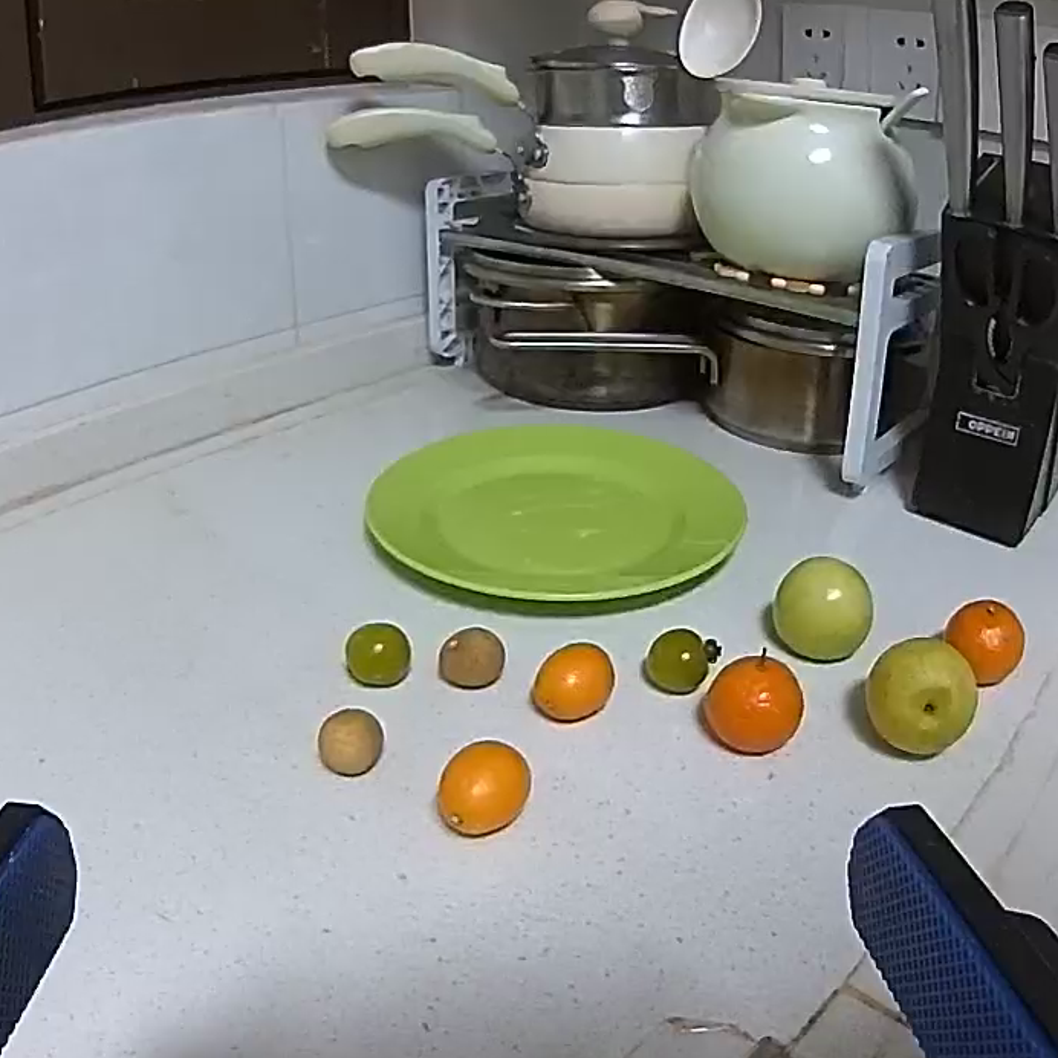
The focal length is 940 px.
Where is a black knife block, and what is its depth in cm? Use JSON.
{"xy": [1011, 289], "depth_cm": 45.1}
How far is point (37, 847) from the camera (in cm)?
9.7
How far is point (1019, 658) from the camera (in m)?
0.395
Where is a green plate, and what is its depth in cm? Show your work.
Location: (519, 509)
Opposite edges: (366, 514), (745, 514)
Apparent size = 745 − 366 = 379 px
Actual size ≈ 22.1 cm
Depth = focal length × actual size / apparent size = 940 × 22.1 / 379 = 54.8 cm
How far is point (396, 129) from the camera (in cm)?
67.7
